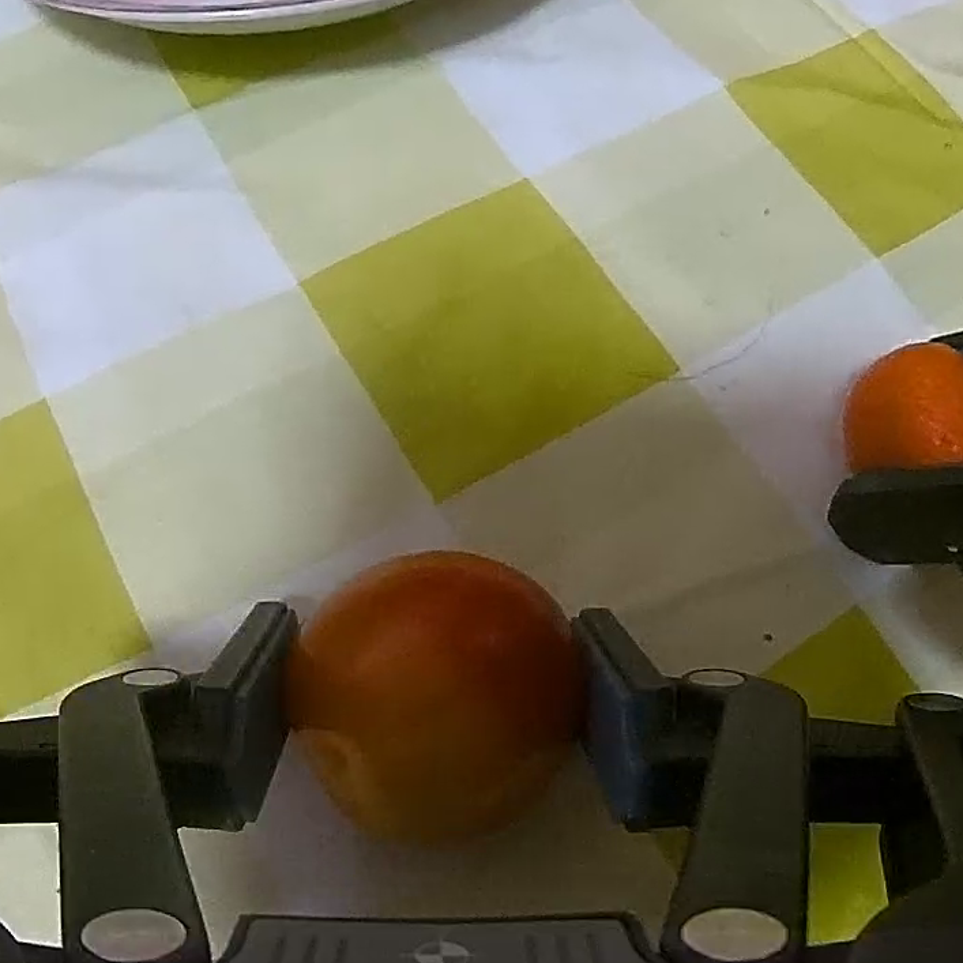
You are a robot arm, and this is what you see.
Operator: For the large red-orange tomato located at column 439, row 681, is its width over 1.7 cm?
Robot: yes
Operator: Looking at this photo, what's the depth of the large red-orange tomato located at column 439, row 681, in cm?
Robot: Roughly 12.5 cm.
